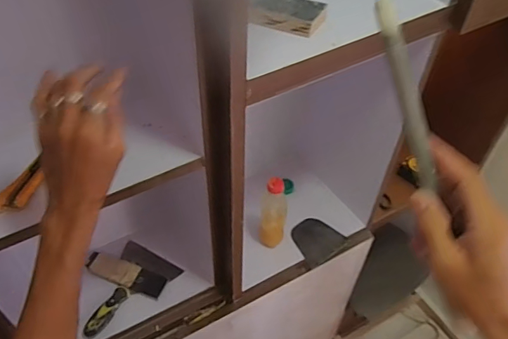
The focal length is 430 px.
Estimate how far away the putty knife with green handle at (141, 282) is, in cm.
83.1
